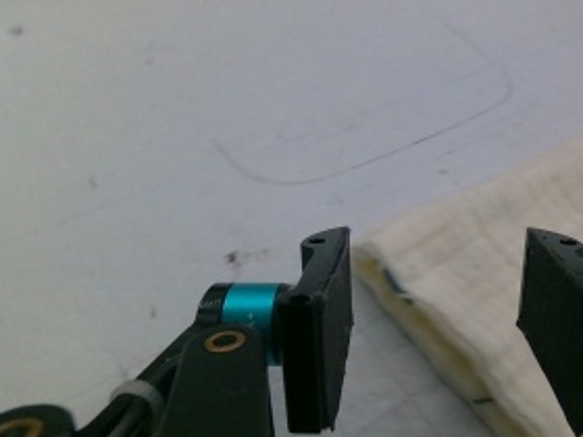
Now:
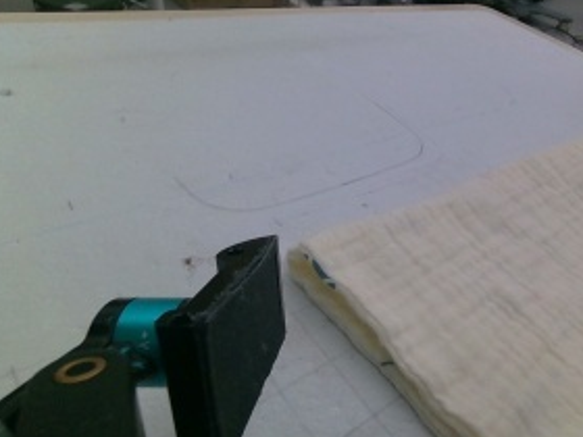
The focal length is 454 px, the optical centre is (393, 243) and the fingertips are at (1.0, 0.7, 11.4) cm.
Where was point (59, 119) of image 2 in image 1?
[77, 65]
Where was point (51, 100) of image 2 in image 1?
[66, 39]
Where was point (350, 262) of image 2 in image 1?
[429, 268]
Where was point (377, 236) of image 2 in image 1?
[463, 227]
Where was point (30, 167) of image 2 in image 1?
[45, 132]
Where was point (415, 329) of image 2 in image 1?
[514, 352]
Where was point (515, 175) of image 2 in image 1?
out of view
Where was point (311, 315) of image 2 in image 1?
[383, 330]
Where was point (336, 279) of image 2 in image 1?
[413, 294]
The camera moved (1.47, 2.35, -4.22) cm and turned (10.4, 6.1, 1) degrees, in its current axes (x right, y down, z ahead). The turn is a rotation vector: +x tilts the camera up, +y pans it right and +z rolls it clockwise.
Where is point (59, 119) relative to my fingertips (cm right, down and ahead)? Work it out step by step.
In image 1: (77, 65)
Lens distortion: small
Without the rotation = (77, 65) rotated by (-10.4, -6.1, -1) degrees = (17, 150)
Disparity in x = 17 - 59 = -42 px
Pixels from centre = 17 - 393 = -376 px
Depth = (focal length · move right - pixels from centre · move ahead) / disparity = (454 · 1.47 - (-376) · (-4.22)) / (-42) = (667.38 - 1586.72) / (-42) = -919.34 / (-42) = 21.9 cm
Right of the camera ≈ -16.3 cm
Down from the camera ≈ -6.1 cm
Offset = (right, down, depth) - fingertips = (-16.3, -6.1, 21.9) - (1.0, 0.7, 11.4) = (-17.3, -6.8, 10.5) cm
Between the fingers? no
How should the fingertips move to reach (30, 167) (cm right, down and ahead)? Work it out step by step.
In image 1: (45, 132)
Lens distortion: small
Without the rotation = (45, 132) rotated by (-10.4, -6.1, -1) degrees = (-29, 217)
Disparity in x = -29 - 30 = -59 px
Pixels from centre = -29 - 393 = -422 px
Depth = (focal length · move right - pixels from centre · move ahead) / disparity = (454 · 1.47 - (-422) · (-4.22)) / (-59) = (667.38 - 1780.84) / (-59) = -1113.46 / (-59) = 18.9 cm
Right of the camera ≈ -15.4 cm
Down from the camera ≈ -3.2 cm
Offset = (right, down, depth) - fingertips = (-15.4, -3.2, 18.9) - (1.0, 0.7, 11.4) = (-16.4, -3.9, 7.5) cm
Between the fingers? no
